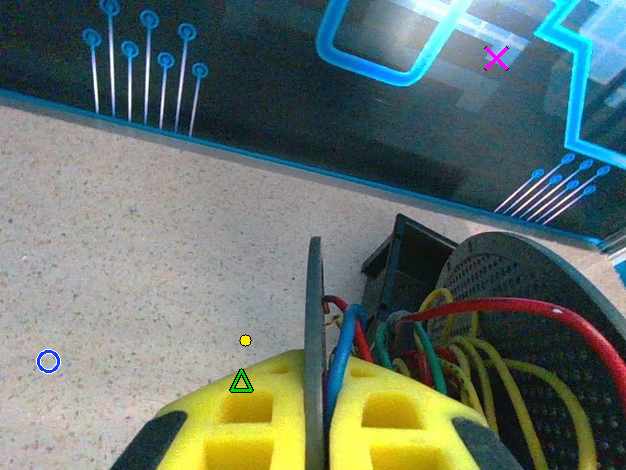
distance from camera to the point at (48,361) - 0.295 m
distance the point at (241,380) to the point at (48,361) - 0.302 m
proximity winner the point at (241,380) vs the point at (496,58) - The point at (241,380)
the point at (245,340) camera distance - 0.361 m
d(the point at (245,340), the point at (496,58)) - 0.408 m
